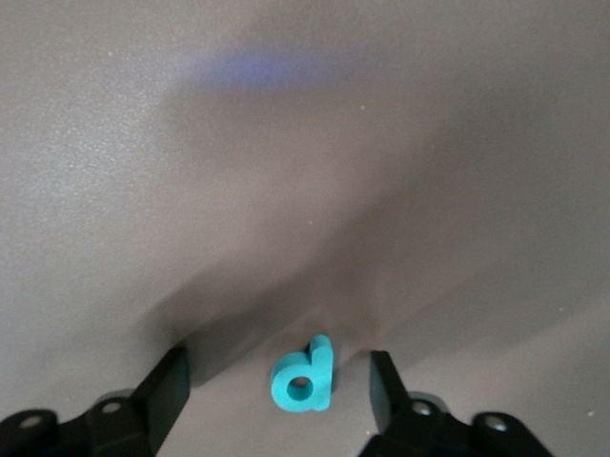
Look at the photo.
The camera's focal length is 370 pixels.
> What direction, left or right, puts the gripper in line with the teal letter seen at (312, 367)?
Going by the photo, right.
